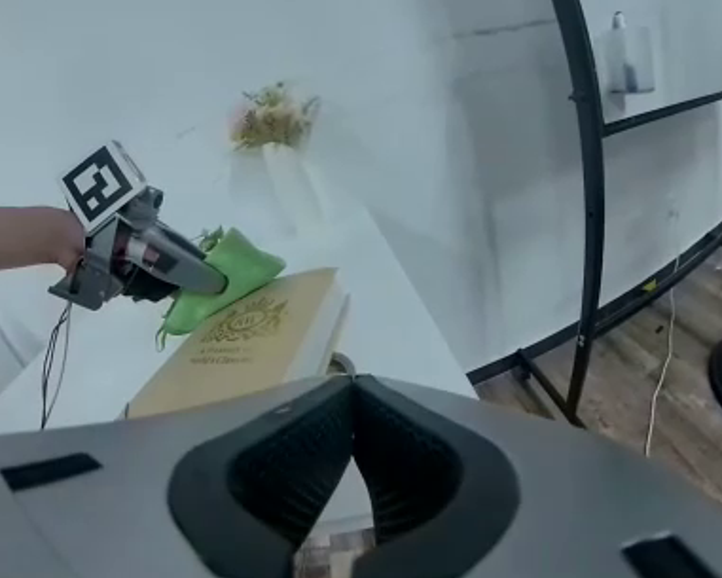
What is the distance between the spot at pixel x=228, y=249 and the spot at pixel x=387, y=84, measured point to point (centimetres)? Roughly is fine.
52 cm or so.
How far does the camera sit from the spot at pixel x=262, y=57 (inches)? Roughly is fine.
19 in or so.
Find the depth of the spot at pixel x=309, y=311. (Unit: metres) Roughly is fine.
0.25 m, roughly.
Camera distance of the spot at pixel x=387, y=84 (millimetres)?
Around 531 mm.
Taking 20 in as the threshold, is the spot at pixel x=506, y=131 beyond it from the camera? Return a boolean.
true
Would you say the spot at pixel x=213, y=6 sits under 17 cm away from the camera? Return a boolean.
false
